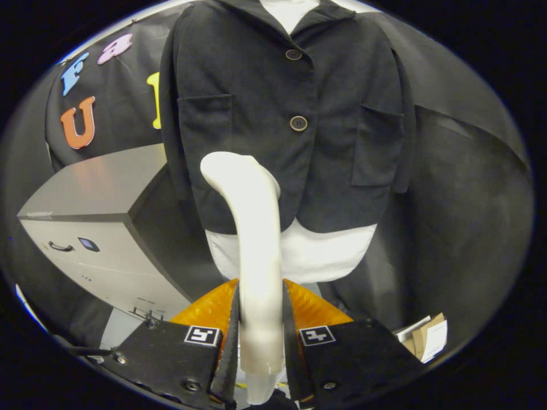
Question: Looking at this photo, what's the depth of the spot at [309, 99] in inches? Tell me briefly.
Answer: It's roughly 7.8 inches from the lens.

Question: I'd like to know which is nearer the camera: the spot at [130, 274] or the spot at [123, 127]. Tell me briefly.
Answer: Looks like the spot at [130, 274].

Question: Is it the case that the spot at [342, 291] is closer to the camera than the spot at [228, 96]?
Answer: Nope.

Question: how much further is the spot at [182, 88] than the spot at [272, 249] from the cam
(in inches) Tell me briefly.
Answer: Looks like 1.9 inches.

